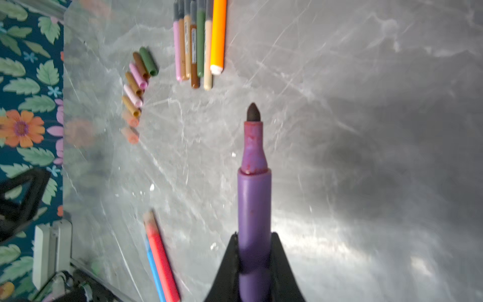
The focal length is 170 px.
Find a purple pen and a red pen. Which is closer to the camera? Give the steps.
Purple pen: at (253, 172), depth ≈ 6.6 cm
Red pen: at (168, 284), depth ≈ 24.0 cm
Compare the depths: 6.6 < 24.0
Answer: purple pen
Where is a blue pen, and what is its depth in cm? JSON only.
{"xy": [146, 241], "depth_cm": 26.9}
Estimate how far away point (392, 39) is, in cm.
13.2
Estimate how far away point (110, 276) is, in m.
0.352
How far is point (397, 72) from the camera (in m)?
0.130
